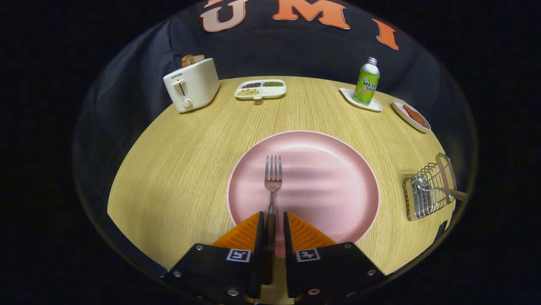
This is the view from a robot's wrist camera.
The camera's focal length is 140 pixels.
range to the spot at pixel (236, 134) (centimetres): 27.8
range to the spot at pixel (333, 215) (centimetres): 15.8
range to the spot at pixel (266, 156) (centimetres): 22.3
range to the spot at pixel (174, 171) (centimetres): 22.3
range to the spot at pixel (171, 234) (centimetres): 13.8
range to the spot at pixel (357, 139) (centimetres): 25.8
